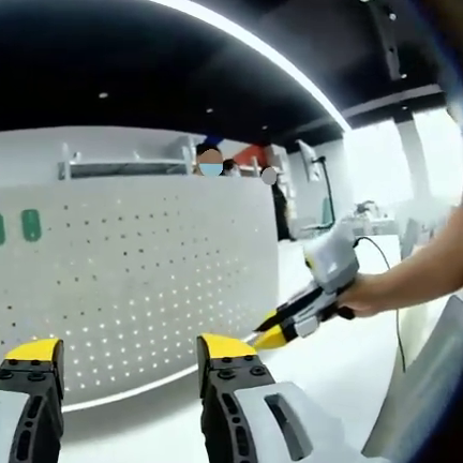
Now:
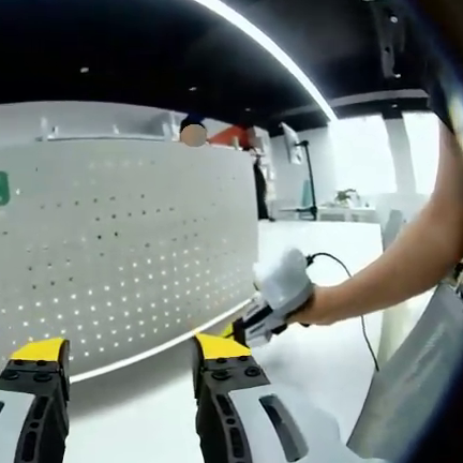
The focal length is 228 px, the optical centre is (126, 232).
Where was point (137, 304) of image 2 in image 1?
[163, 332]
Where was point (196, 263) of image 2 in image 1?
[219, 291]
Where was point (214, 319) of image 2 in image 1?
hidden
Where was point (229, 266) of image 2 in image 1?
[250, 292]
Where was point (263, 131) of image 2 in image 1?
[280, 148]
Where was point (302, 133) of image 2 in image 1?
[319, 147]
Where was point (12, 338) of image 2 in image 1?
hidden
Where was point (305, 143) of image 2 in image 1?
[322, 159]
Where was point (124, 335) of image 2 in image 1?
[149, 362]
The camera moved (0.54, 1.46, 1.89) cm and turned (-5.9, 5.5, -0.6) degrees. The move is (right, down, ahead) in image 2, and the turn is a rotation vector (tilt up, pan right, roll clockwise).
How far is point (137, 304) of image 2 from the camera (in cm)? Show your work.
In image 1: (163, 332)
Lens distortion: too large to triangulate
Depth by eye ≈ 35.6 cm
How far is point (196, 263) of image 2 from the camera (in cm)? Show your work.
In image 1: (219, 291)
Lens distortion: too large to triangulate
Depth by eye ≈ 40.6 cm
